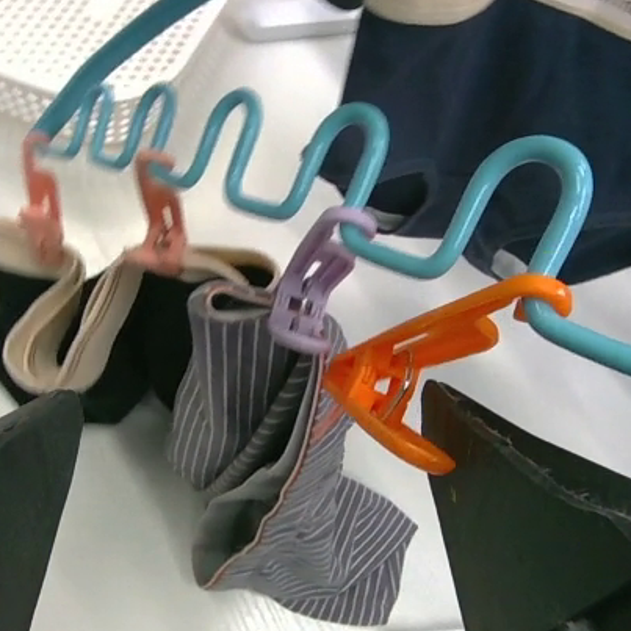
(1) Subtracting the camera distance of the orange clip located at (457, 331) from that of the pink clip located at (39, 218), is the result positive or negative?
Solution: positive
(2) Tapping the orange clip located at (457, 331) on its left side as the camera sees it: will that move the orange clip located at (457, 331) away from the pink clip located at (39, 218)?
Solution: yes
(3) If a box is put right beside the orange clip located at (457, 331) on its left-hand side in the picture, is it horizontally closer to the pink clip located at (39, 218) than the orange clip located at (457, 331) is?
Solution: yes
